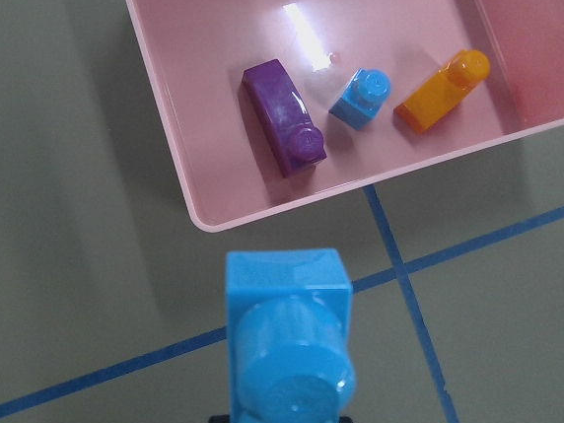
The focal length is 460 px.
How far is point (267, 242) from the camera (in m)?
0.386
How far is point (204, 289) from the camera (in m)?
0.377
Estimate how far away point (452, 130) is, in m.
0.413
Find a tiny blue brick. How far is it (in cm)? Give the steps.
Position in the image: (368, 90)
Endpoints: (347, 86), (379, 108)
Apparent span = √((379 − 347)² + (108 − 86)²) = 39 px
Real span ≈ 3.0 cm
Distance = focal length × real span / apparent span = 460 × 3.0 / 39 = 35.4 cm
